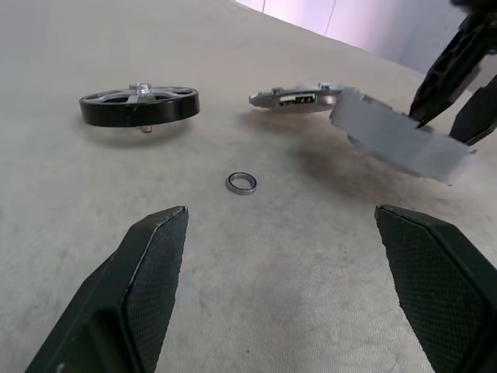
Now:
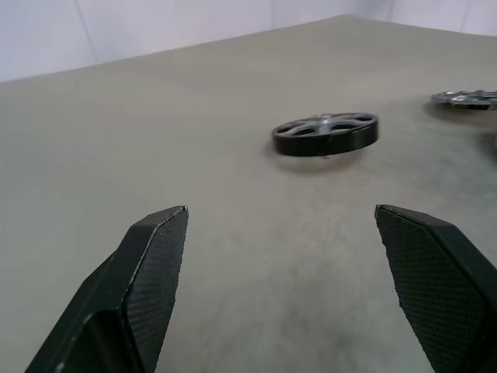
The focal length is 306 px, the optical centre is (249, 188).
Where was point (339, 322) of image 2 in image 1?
hidden
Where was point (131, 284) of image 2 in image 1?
on the gripper
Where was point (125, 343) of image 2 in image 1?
on the gripper
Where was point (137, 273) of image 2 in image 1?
on the gripper
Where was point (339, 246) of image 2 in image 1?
hidden
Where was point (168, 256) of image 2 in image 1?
on the gripper
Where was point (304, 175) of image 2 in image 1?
[115, 149]
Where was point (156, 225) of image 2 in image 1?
on the gripper
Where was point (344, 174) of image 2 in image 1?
[160, 150]
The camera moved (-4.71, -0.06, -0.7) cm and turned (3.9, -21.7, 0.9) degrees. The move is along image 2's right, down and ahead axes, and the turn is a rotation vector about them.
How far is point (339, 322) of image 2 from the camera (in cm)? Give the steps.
Same point in image 1: hidden, so can't triangulate
Depth ≈ 12.4 cm
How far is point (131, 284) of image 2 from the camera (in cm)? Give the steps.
Same point in image 1: it moves with the camera, so can't triangulate
Depth ≈ 6.1 cm
